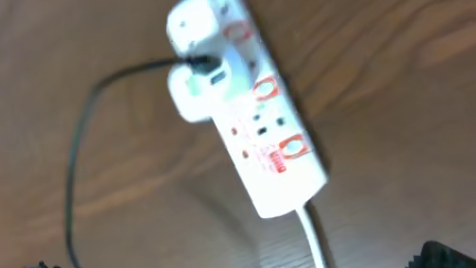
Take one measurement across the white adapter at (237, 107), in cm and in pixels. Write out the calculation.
True size ≈ 20.6 cm
Edge pixels: (182, 0), (290, 211)
Apparent size = √((290 - 182)² + (211 - 0)²) = 237 px
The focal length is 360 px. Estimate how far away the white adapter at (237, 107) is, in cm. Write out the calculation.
Distance from the camera = focal length · true size / apparent size = 360 · 20.6 / 237 = 31.3 cm
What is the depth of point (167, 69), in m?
0.36
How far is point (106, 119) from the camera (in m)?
0.39
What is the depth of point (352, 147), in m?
0.31
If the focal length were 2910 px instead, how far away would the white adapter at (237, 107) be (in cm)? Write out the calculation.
Distance from the camera = focal length · true size / apparent size = 2910 · 20.6 / 237 = 252.9 cm
